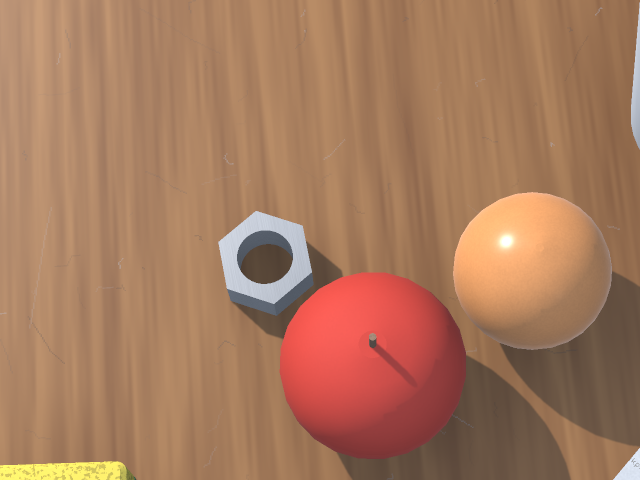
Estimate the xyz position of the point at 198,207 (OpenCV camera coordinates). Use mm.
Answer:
(-47, -13, 622)

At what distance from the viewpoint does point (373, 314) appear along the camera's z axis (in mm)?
545

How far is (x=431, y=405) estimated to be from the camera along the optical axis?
0.545m

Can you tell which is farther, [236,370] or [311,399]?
[236,370]

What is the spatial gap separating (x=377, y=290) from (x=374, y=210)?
7.3cm

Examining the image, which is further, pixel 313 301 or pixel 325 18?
pixel 325 18

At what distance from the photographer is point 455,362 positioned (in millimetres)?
552

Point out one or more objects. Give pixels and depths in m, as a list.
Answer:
- nut (254, 237): 0.605 m

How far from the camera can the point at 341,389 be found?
0.540 m

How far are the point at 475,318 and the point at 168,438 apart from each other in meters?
0.122

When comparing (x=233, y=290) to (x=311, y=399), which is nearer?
(x=311, y=399)

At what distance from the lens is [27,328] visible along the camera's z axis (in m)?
0.609

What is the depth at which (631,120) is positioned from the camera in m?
0.623

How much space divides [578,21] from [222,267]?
173mm

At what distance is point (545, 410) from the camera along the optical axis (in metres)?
0.593

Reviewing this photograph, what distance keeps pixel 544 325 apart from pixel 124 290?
0.532 ft

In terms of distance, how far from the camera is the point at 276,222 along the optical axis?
1.971ft

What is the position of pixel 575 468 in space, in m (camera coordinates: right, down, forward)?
(0.093, 0.083, 0.586)
